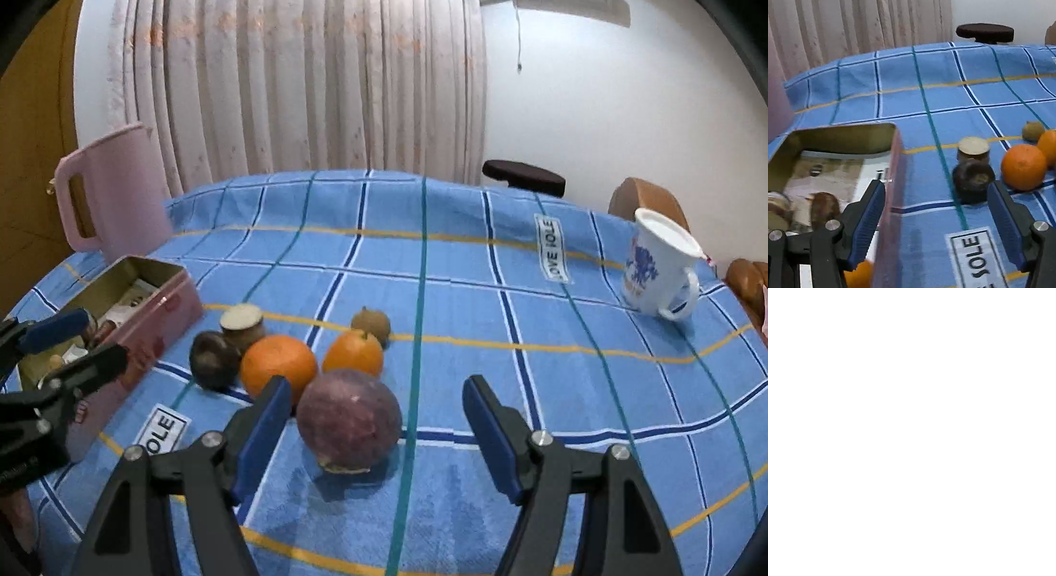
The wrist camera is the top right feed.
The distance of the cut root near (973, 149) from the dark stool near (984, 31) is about 77.2 inches.
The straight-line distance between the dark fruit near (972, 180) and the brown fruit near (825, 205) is 5.1 inches.
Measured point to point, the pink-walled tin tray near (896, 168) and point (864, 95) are 9.1 inches apart.
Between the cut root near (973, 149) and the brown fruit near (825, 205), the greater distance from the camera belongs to the cut root.
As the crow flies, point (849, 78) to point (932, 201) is 11.7 inches.
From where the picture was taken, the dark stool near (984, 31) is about 67.0 inches away.
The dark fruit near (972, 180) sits 6.8 inches from the camera.
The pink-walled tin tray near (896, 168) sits 6.9 inches from the camera.
